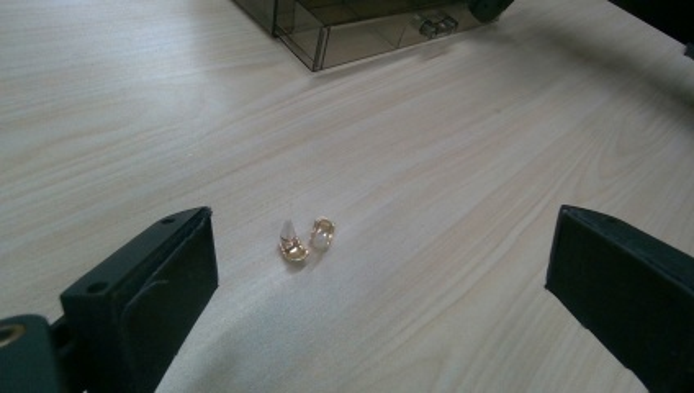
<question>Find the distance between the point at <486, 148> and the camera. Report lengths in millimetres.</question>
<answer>It's about 229 millimetres away.</answer>
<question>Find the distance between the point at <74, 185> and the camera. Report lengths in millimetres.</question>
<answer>It's about 148 millimetres away.</answer>
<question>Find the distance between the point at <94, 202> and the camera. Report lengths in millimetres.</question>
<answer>It's about 146 millimetres away.</answer>
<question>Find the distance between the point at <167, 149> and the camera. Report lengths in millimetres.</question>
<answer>It's about 170 millimetres away.</answer>
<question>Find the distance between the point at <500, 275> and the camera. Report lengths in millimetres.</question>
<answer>It's about 173 millimetres away.</answer>
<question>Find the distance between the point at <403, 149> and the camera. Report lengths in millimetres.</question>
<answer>It's about 209 millimetres away.</answer>
